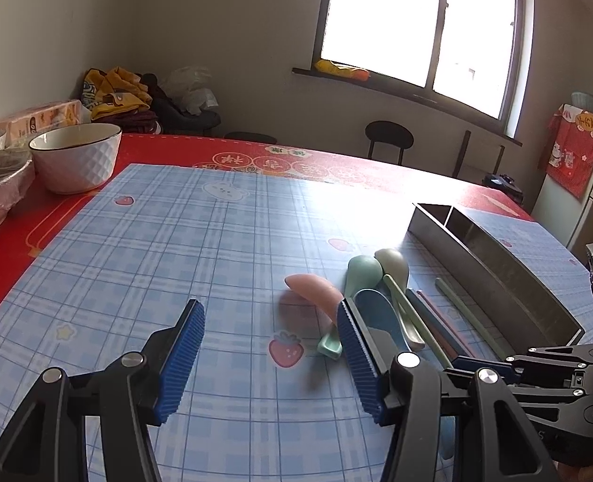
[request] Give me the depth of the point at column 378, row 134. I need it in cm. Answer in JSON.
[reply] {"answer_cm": 129}
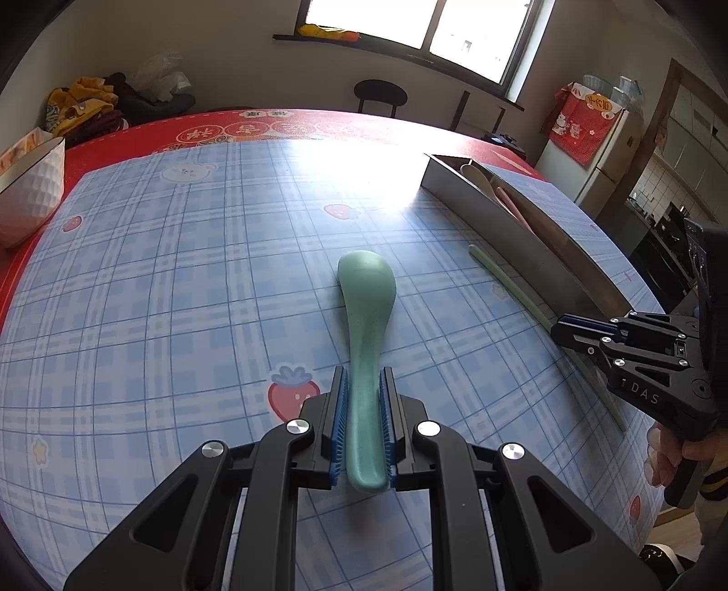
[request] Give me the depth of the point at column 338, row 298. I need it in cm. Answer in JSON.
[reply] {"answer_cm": 17}
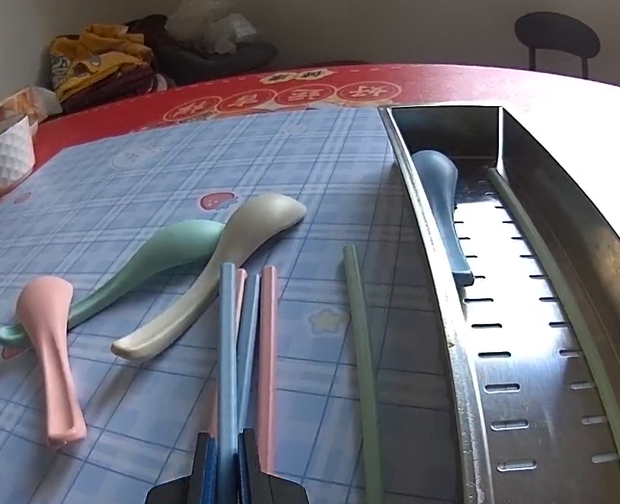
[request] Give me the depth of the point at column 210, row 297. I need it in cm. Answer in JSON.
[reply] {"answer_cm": 21}
